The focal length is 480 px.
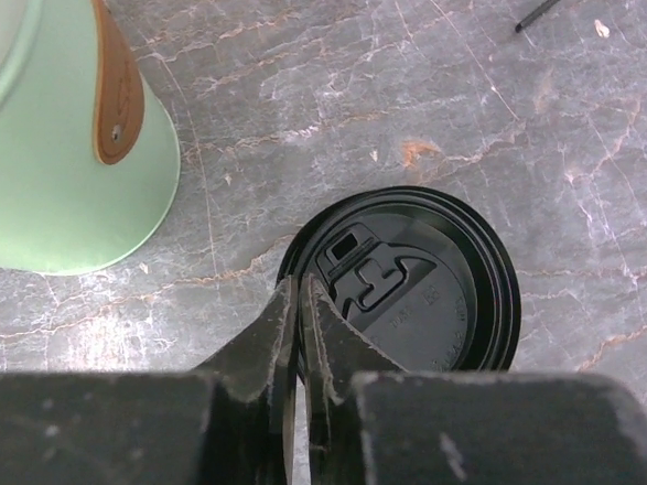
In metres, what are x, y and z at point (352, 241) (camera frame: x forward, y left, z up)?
(0.180, -0.011, 0.000)

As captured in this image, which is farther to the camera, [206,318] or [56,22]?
[206,318]

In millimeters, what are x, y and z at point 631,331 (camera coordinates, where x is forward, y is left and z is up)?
(238, -150, -43)

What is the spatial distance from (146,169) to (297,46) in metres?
0.110

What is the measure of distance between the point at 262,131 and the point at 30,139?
0.137 m

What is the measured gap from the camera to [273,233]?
0.748 feet

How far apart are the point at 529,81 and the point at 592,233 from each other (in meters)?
0.084

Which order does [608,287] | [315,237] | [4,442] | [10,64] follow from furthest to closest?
[608,287], [315,237], [10,64], [4,442]

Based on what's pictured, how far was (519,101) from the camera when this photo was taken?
0.248 metres

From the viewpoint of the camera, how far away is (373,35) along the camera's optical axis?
0.804 feet

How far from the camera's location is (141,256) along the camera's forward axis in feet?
0.725

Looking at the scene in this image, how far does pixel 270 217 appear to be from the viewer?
22.9cm

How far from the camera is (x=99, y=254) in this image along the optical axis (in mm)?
197

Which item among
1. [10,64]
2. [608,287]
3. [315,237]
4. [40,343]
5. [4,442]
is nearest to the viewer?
[4,442]

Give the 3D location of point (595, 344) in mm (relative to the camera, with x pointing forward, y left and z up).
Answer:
(236, -132, -49)

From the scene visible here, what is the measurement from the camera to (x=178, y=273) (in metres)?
0.222

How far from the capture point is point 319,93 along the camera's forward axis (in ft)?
0.783

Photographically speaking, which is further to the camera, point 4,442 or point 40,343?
point 40,343

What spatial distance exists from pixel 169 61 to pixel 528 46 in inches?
7.35

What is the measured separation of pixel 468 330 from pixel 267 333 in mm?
109

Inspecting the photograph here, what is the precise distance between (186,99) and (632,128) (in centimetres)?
23.0

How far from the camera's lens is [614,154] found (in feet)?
0.818

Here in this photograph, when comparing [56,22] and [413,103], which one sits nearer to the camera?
[56,22]
